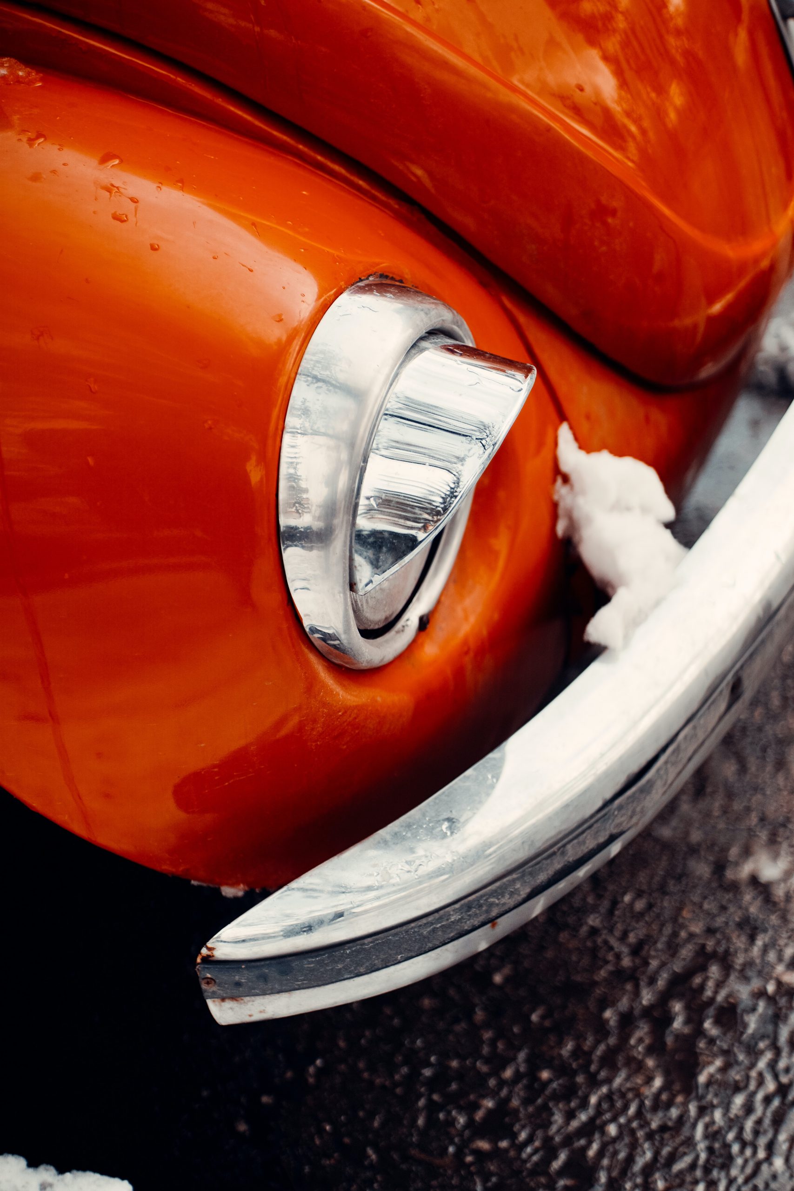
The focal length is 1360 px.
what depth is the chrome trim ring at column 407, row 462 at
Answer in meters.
0.749m

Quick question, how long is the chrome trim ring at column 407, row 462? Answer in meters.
0.210m

